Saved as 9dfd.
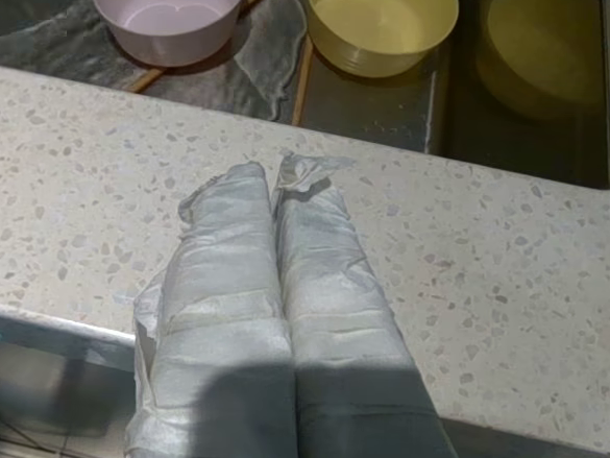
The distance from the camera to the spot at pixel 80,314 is 8.5 inches.
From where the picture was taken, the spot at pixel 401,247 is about 9.7 inches away.
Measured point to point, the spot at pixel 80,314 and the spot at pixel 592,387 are 6.8 inches apart.
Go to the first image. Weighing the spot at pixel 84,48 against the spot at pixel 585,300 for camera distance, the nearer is the spot at pixel 585,300.
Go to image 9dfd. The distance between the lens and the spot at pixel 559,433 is 9.0 inches.
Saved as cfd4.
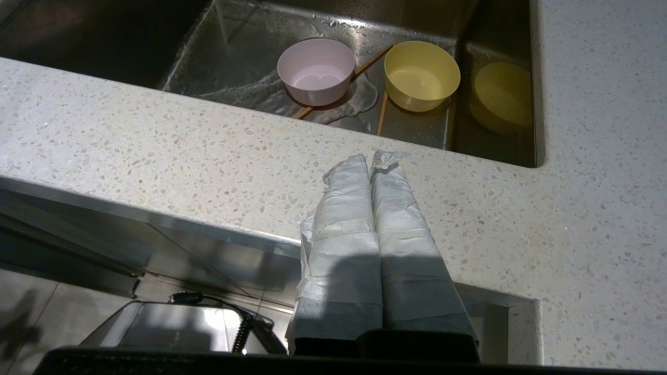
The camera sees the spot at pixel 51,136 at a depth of 9.7 inches.
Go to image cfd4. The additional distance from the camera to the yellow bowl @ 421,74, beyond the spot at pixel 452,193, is 12.4 inches.
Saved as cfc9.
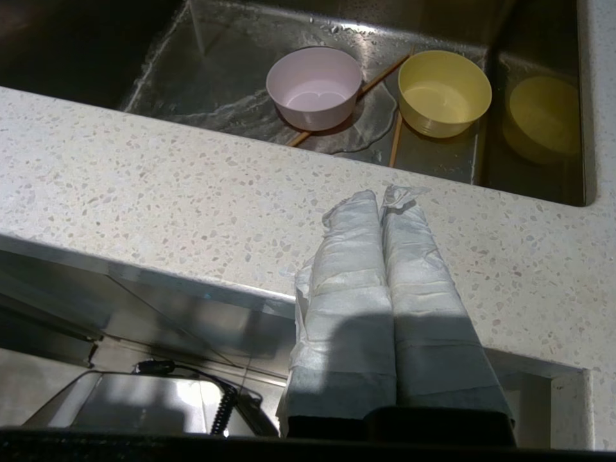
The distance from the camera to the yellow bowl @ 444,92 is 21.5 inches.
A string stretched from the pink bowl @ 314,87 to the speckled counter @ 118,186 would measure 14.4 inches.
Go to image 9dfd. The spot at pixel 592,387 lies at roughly 9.3 inches from the camera.
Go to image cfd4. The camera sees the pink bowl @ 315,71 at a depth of 21.9 inches.
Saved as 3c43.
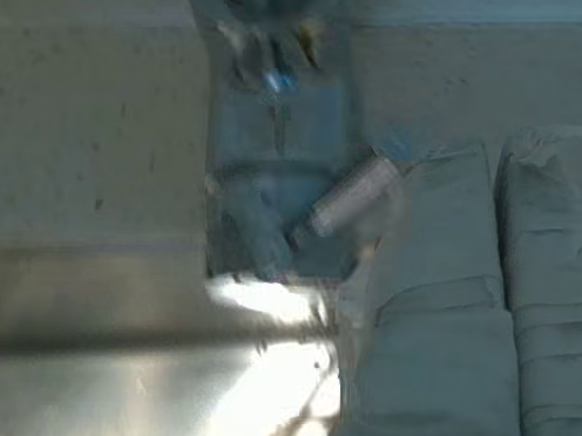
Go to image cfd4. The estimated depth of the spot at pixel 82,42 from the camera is 15.5 inches.
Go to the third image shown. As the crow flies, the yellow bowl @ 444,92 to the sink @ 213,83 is 12.4 inches.
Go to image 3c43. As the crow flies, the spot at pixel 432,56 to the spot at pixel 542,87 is 1.9 inches.
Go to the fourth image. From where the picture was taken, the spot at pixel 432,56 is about 12.5 inches away.
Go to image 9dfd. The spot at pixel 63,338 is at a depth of 8.8 inches.
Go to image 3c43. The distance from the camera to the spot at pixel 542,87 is 12.2 inches.
